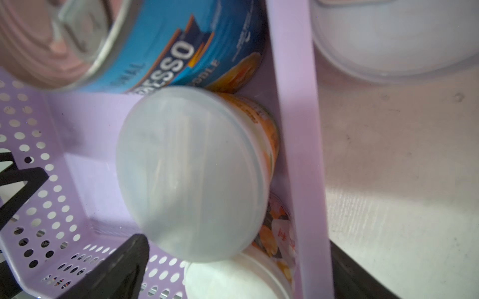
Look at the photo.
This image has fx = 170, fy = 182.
> In the gripper's own coordinates, how far up or down is the orange-labelled can at (189, 168) from its approach axis, in centimetres? Answer in JSON. Use signs: + is down.
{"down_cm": -4.9}
